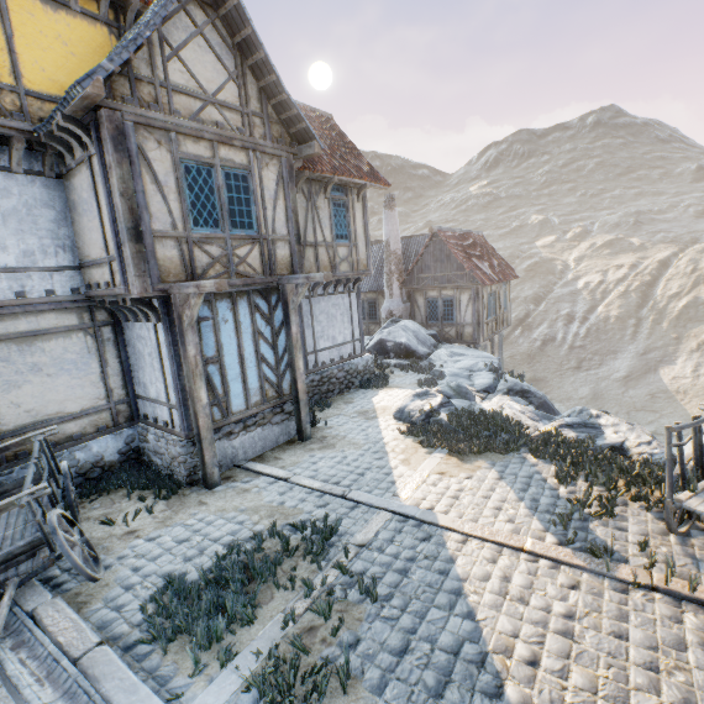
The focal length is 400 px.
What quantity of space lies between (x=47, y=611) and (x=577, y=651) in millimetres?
6276

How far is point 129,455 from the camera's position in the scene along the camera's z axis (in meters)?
9.19

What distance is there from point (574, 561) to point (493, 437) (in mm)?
3608

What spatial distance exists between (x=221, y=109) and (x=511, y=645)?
10027 mm

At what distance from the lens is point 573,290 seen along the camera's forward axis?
4789 centimetres

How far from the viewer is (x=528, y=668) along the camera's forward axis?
3936 mm

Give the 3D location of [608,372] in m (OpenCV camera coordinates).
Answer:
(23.77, 1.87, 35.85)

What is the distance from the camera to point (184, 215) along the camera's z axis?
25.0 ft

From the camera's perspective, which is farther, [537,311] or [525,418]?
[537,311]

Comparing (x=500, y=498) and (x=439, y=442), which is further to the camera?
(x=439, y=442)

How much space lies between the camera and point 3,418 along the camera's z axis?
24.7ft

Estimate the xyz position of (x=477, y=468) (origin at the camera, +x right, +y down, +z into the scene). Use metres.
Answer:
(2.53, 2.35, 7.89)

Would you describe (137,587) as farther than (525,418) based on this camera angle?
No

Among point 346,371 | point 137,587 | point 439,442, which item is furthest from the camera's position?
point 346,371

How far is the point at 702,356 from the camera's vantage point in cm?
3316

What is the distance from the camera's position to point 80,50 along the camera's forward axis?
776 cm

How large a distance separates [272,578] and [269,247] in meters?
6.71

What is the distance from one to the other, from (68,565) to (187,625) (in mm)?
2779

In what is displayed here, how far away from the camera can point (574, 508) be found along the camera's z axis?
6120 mm

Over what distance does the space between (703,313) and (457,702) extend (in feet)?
155

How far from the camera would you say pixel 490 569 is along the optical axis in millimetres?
5254

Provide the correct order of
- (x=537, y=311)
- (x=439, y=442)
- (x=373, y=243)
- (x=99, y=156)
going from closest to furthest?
(x=99, y=156) < (x=439, y=442) < (x=373, y=243) < (x=537, y=311)

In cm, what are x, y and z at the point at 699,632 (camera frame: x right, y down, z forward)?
(370, 298, 410)
